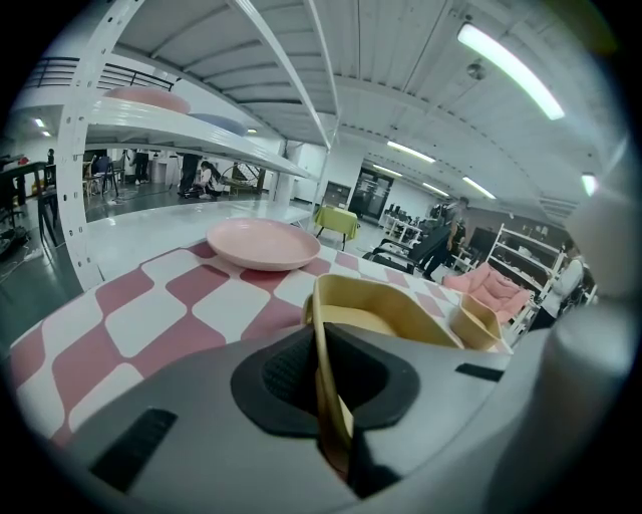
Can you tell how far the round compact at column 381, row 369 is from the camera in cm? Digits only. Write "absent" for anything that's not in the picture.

absent

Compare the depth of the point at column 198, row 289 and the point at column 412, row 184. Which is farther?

point at column 412, row 184

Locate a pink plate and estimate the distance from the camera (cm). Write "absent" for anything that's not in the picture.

column 263, row 243, 35.4cm

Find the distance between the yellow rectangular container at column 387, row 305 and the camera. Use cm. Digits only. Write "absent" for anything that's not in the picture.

16.2

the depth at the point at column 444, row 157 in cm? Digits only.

289.9

